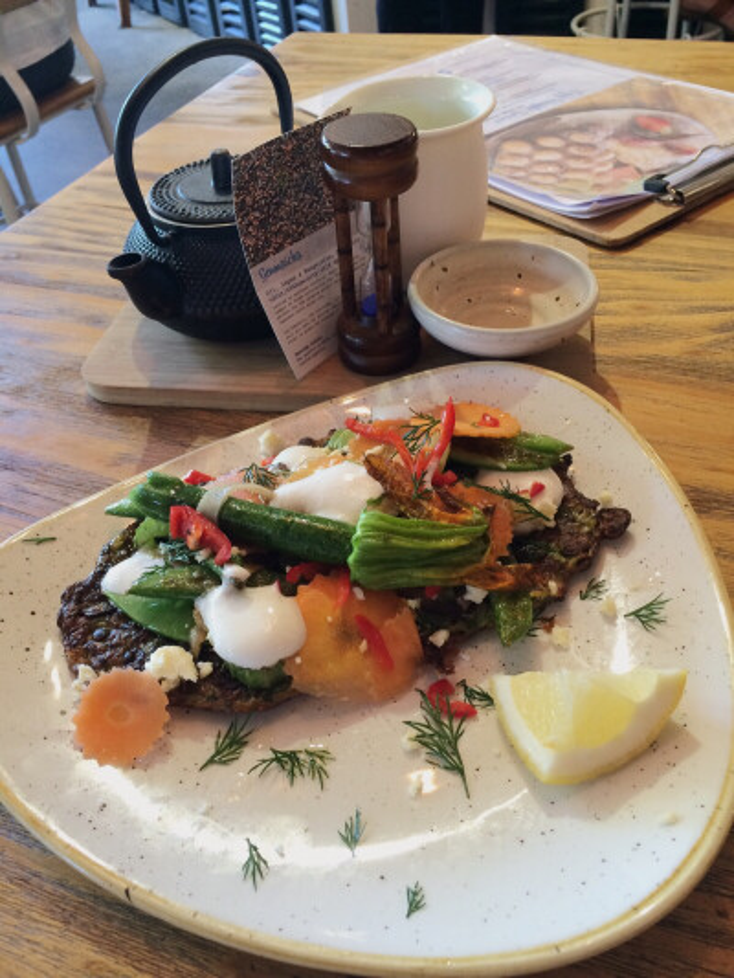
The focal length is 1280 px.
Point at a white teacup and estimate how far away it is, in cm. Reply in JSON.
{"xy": [439, 158], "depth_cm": 58.8}
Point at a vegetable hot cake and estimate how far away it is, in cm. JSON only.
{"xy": [334, 560], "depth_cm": 47.4}
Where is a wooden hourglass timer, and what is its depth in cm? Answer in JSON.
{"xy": [375, 184], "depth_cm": 53.6}
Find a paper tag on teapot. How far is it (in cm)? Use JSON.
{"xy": [292, 243], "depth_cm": 58.7}
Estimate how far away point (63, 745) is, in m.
0.451
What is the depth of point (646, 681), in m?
0.427
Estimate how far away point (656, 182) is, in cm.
69.8
